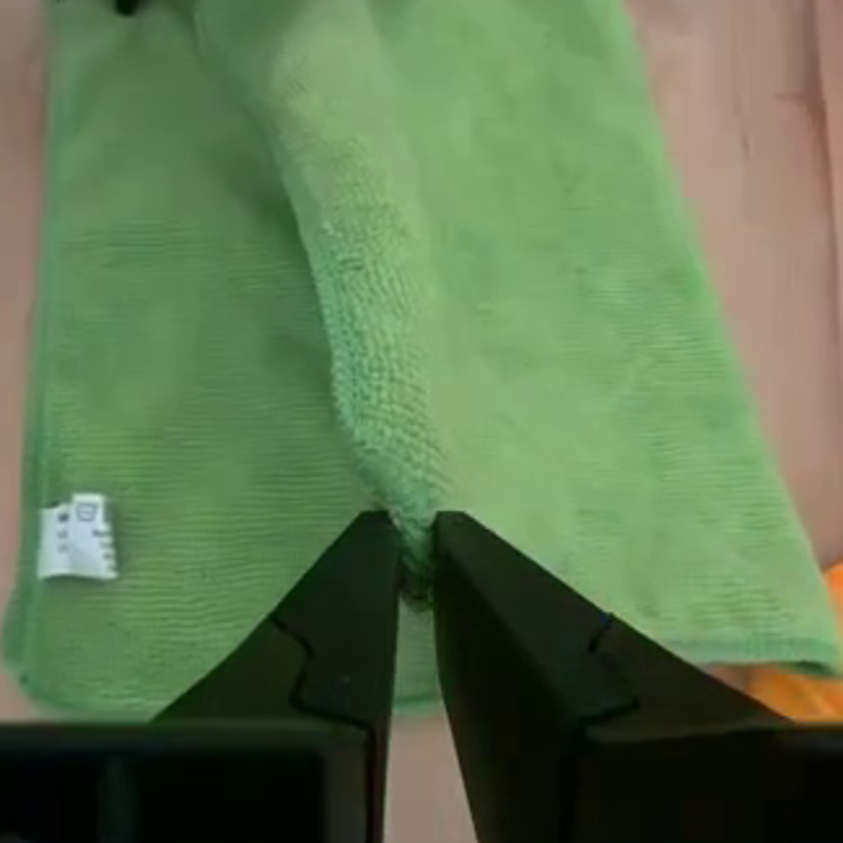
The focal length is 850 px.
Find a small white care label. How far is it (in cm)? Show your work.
Position in the image: (76, 535)
Edge pixels: (77, 494), (77, 574)
Span in pixels = 574 - 494 = 80 px
Real span: about 2.1 cm
Distance from the camera = focal length * real span / span in pixels = 850 * 2.1 / 80 = 22.3 cm
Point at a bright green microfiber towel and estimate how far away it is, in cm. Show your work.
Position in the image: (265, 377)
Edge pixels: (36, 331), (706, 285)
Span in pixels = sqrt((706 - 36)^2 + (331 - 285)^2) = 672 px
Real span: about 20.0 cm
Distance from the camera = focal length * real span / span in pixels = 850 * 20.0 / 672 = 25.3 cm
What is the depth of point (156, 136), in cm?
26.7
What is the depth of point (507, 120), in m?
0.28
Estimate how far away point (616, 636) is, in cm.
7.1
